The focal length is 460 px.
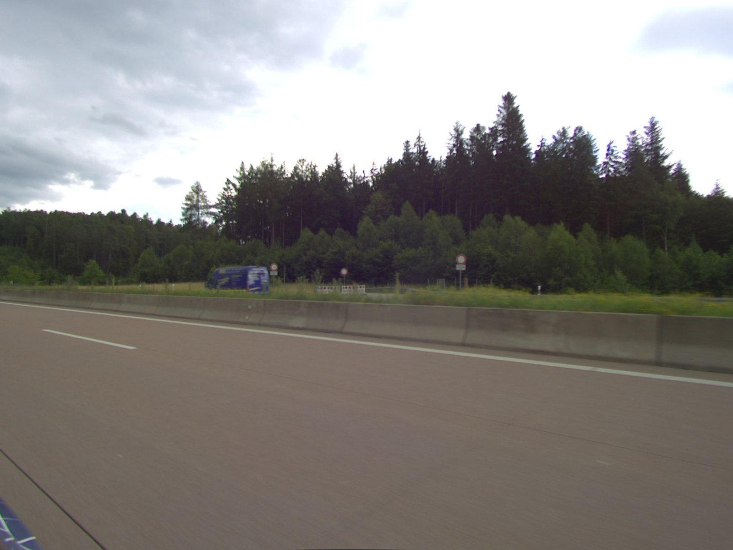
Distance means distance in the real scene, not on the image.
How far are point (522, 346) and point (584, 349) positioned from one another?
3.55 ft

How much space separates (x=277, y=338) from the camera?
11.4 m

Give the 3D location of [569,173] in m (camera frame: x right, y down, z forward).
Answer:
(31.96, -15.55, 73.10)

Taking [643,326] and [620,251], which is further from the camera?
[620,251]

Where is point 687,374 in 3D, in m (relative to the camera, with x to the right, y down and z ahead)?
(4.72, 1.42, 6.89)

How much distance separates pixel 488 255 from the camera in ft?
188

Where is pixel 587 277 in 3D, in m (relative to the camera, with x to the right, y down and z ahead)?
(25.33, 0.36, 53.49)

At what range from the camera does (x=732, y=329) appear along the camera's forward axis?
7188mm

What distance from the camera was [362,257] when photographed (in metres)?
73.4

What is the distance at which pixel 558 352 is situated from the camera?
8.56m

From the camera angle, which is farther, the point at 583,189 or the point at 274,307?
the point at 583,189

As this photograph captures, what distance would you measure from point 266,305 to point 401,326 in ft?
17.1

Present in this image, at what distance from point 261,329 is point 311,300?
1.74m

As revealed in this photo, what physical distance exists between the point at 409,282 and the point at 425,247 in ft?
27.5

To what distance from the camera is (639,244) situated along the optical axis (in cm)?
5821

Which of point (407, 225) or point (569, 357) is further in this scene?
point (407, 225)

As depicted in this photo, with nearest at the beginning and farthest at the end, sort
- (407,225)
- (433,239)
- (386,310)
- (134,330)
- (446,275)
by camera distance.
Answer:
(386,310) < (134,330) < (446,275) < (433,239) < (407,225)

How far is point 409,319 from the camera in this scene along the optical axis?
35.8 feet

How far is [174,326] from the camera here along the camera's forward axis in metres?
14.8

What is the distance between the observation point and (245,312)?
14.9 metres

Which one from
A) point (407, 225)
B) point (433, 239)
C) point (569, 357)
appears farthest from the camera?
point (407, 225)

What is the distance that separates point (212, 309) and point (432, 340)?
9095mm

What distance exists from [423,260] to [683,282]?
32.3 metres
